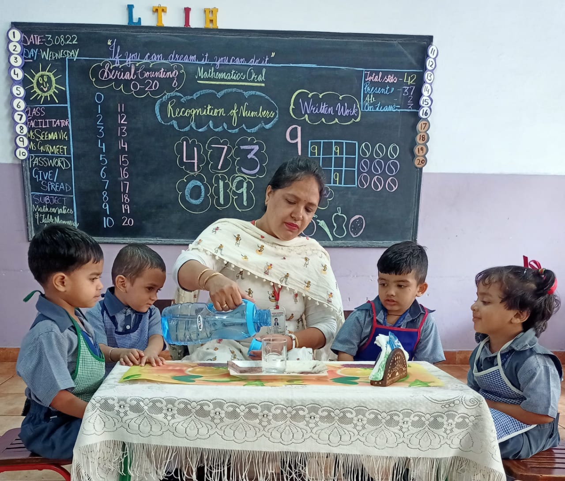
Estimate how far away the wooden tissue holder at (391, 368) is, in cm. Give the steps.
Endpoints: (401, 349), (375, 386)
True size ~ 11.5 cm
Size in the image = sqrt((401 - 375)**2 + (386 - 349)**2) = 45 px
Focal length ~ 490 px
Distance = focal length * true size / size in the image = 490 * 11.5 / 45 = 125.2 cm
